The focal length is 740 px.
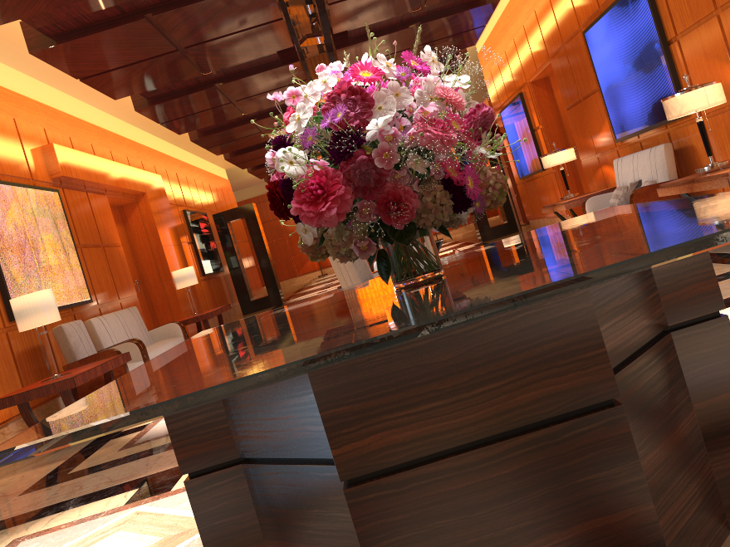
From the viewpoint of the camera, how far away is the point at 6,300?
7137 millimetres

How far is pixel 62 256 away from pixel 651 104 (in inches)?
270

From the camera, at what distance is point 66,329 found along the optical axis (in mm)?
7310

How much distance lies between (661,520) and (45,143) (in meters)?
9.24

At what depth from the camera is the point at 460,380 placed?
1.31 m

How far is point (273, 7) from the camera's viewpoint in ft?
22.9

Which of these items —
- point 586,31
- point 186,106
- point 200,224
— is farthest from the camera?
point 200,224

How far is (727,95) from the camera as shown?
6339mm

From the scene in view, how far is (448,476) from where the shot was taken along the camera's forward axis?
1.32 meters

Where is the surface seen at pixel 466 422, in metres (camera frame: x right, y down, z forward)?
(0.18, 0.26, 1.31)

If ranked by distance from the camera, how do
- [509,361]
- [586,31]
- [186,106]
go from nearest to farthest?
[509,361] → [586,31] → [186,106]

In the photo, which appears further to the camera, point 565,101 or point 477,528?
point 565,101

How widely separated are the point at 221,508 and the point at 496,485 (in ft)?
2.35

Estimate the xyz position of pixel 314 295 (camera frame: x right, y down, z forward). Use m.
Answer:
(-1.17, 0.49, 17.03)

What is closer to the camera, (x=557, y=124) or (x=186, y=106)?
(x=186, y=106)

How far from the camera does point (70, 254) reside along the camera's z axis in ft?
29.1

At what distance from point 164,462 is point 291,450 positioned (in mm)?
3000

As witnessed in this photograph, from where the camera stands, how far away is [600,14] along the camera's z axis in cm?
831

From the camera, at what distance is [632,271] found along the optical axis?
1.15 metres

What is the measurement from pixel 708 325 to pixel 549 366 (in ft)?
2.02

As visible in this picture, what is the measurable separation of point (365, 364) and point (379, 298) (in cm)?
54

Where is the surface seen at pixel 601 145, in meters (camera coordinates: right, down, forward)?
(3.19, -1.72, 9.80)

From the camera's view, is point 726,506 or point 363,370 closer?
point 363,370
